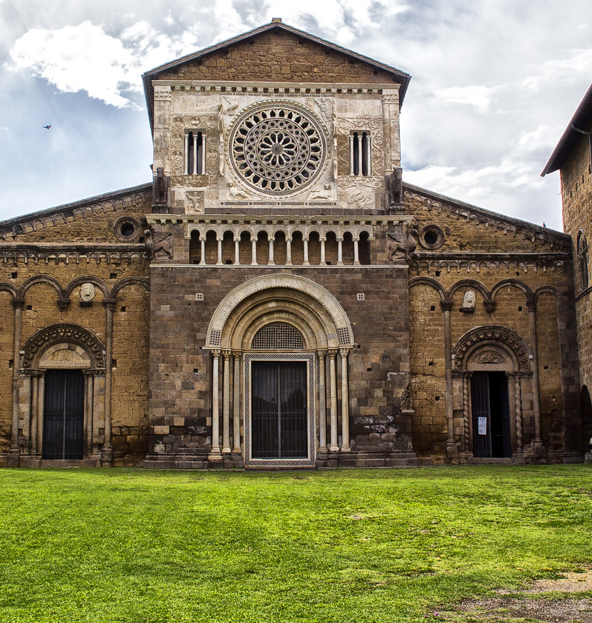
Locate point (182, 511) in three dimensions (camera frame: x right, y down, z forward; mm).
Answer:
(-2082, 3666, 14004)

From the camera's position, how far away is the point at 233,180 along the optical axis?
990 inches

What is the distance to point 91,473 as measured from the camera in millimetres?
21132

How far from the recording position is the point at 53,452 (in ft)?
82.3

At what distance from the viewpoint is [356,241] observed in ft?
81.0

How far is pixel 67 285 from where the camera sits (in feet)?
83.0

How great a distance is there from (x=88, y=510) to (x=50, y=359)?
12.4 metres

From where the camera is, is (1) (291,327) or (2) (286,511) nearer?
(2) (286,511)

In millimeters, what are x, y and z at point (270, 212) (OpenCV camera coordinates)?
(-845, -3254, 24795)

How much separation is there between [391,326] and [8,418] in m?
12.8

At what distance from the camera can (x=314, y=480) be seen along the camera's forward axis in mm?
19190

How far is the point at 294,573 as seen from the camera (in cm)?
981

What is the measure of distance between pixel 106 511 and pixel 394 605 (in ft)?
23.3

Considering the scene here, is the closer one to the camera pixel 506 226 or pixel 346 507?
pixel 346 507

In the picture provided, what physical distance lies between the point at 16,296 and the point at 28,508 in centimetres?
1275

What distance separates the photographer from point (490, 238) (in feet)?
87.3

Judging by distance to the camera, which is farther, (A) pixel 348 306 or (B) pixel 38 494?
(A) pixel 348 306

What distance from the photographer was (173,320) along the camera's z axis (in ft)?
78.6

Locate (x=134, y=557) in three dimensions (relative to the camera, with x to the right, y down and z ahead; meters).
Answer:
(-2.21, 3.38, 10.47)

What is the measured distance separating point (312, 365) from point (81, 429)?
7.93 meters

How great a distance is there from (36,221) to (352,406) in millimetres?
12296
